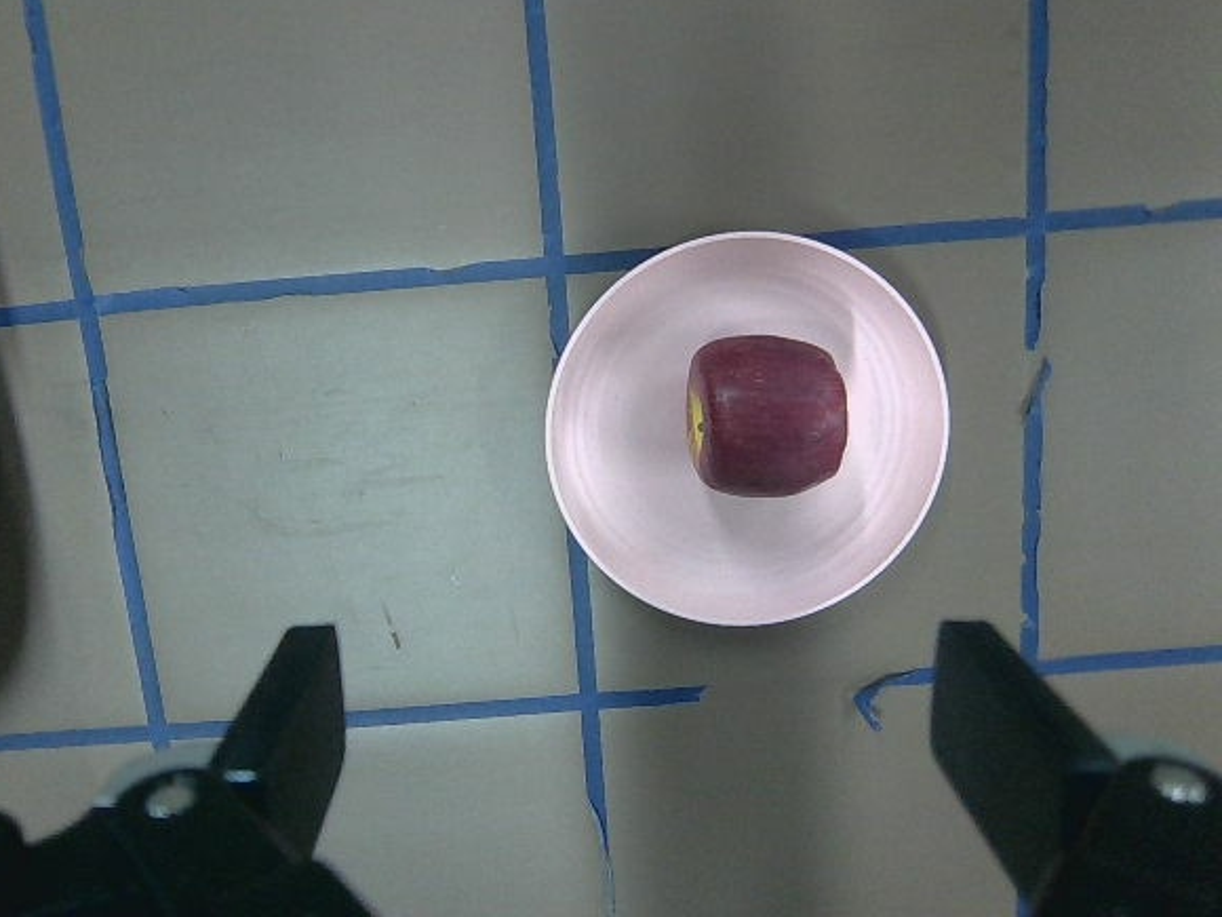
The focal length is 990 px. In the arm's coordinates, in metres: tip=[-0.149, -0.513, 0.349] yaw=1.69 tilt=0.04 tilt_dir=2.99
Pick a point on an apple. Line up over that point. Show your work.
Apple: pixel (765, 395)
Where the gripper would land: (596, 371)
Offset right in the picture ≈ 0.072 m
Offset up in the picture ≈ -0.003 m
Picture right, in the arm's axes = (cos(yaw), sin(yaw)) = (cos(1.69), sin(1.69)) = (-0.119, 0.993)
Picture up, in the arm's axes = (-sin(yaw), cos(yaw)) = (-0.993, -0.119)
Move = offset right × picture right + offset up × picture up = 0.072 × (-0.119, 0.993) + (-0.003) × (-0.993, -0.119) = (-0.006, 0.072) m
New position = tip + move = (-0.149, -0.513) + (-0.006, 0.072) = (-0.155, -0.441) m
Distance to move = √((-0.006)² + 0.072²) = 0.072 m
Lined up to begin with (within 0.02 m)? 0.072 ≥ 0.02, so no
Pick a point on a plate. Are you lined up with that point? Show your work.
Plate: pixel (708, 557)
Where the gripper would land: (596, 371)
Offset right in the picture ≈ 0.059 m
Offset up in the picture ≈ -0.100 m
Picture right, in the arm's axes = (cos(yaw), sin(yaw)) = (cos(1.69), sin(1.69)) = (-0.119, 0.993)
Picture up, in the arm's axes = (-sin(yaw), cos(yaw)) = (-0.993, -0.119)
Move = offset right × picture right + offset up × picture up = 0.059 × (-0.119, 0.993) + (-0.100) × (-0.993, -0.119) = (0.092, 0.070) m
New position = tip + move = (-0.149, -0.513) + (0.092, 0.070) = (-0.057, -0.443) m
Distance to move = √(0.092² + 0.070²) = 0.116 m
Lined up (within 0.02 m)? 0.116 ≥ 0.02, so no
